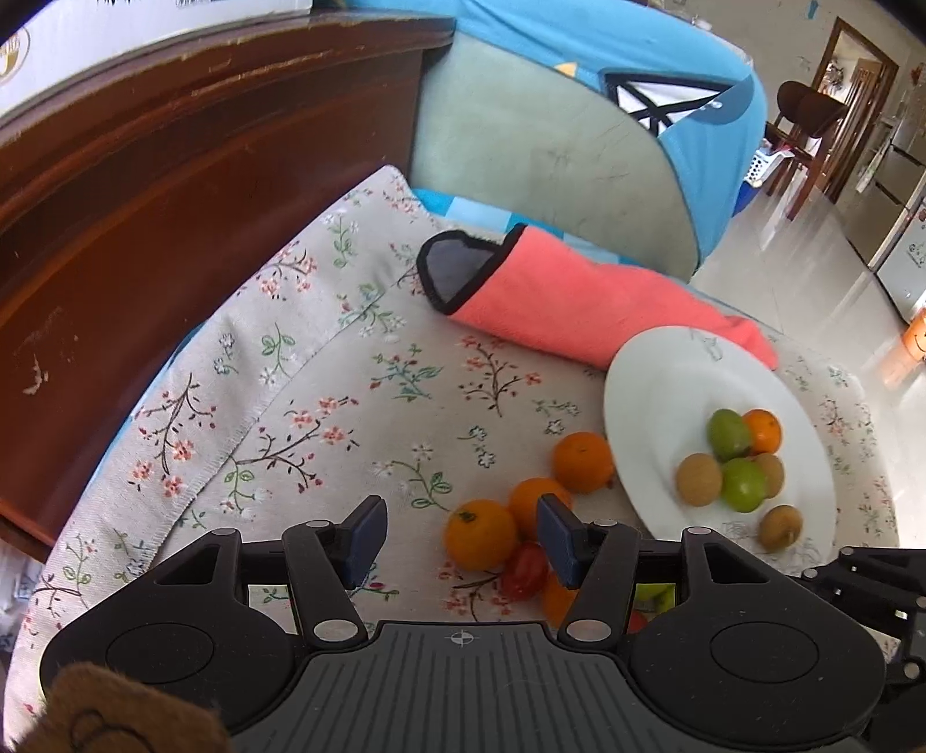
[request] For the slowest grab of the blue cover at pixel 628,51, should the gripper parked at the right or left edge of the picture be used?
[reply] left
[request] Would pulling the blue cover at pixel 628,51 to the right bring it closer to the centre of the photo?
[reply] no
